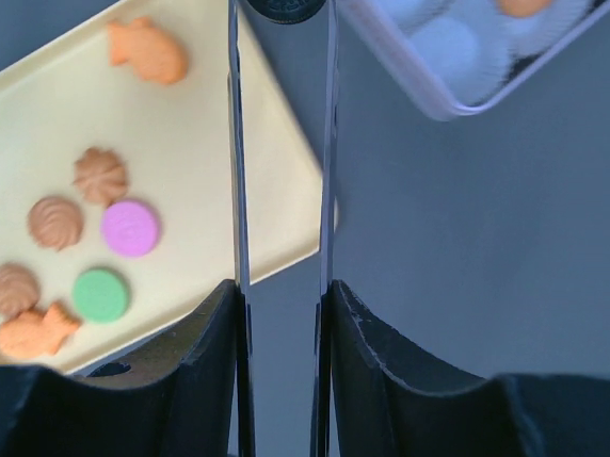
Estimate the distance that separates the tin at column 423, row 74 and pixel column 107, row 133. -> 0.23 meters
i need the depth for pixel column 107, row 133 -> 0.31 meters
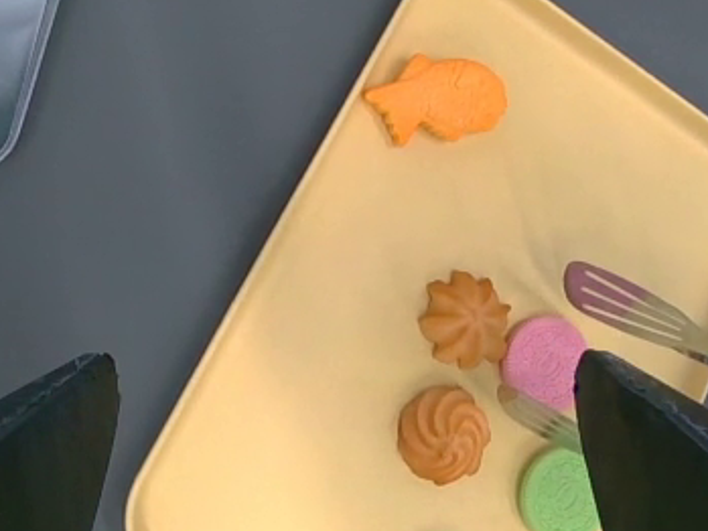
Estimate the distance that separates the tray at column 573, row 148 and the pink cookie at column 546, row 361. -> 0.10 meters
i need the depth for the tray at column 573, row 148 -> 0.38 meters
